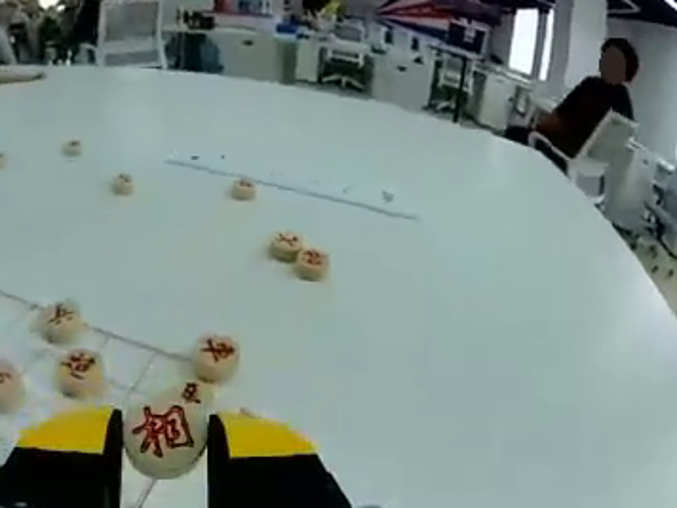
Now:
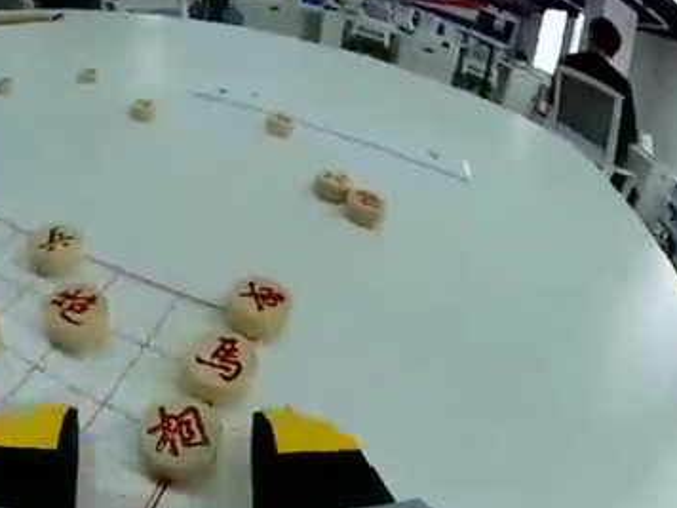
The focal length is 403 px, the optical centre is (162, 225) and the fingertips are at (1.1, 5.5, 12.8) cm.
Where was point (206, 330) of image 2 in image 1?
[176, 377]
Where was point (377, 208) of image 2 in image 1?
[321, 265]
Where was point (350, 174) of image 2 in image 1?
[300, 235]
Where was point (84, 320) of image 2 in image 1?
[87, 376]
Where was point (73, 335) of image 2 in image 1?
[79, 387]
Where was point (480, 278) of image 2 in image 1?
[417, 316]
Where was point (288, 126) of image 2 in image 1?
[249, 190]
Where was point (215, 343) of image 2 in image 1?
[183, 387]
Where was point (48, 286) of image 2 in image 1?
[58, 351]
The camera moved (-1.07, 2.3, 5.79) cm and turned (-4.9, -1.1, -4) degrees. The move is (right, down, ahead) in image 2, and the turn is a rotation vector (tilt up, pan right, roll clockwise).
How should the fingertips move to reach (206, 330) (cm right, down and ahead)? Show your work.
In image 1: (176, 377)
Lens distortion: small
Corrected for the turn = (176, 377) rotated by (4.9, 1.1, 4) degrees = (174, 340)
Parallax in x = 174 − 206 = -32 px
Pixels from centre = 174 − 162 = 12 px
Depth = (focal length × move right − pixels from centre × move ahead) ÷ parallax = (403 × (-1.07) − 12 × 5.79) ÷ (-32) = (-431.21 − 69.48) ÷ (-32) = -500.69 ÷ (-32) = 15.6 cm
Right of the camera ≈ 1.8 cm
Down from the camera ≈ 4.2 cm
Offset = (right, down, depth) − fingertips = (1.8, 4.2, 15.6) − (1.1, 5.5, 12.8) = (0.7, -1.3, 2.8) cm
Would the fingertips close on that exact spot? no
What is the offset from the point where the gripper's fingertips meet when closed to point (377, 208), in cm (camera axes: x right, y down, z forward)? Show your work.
In image 1: (321, 265)
Lens distortion: too large to triangulate
Depth ≈ 22.5 cm
Right of the camera ≈ 13.4 cm
Down from the camera ≈ -1.1 cm
Offset = (right, down, depth) − fingertips = (13.4, -1.1, 22.5) − (1.1, 5.5, 12.8) = (12.3, -6.6, 9.7) cm
Would the fingertips close on that exact spot? no
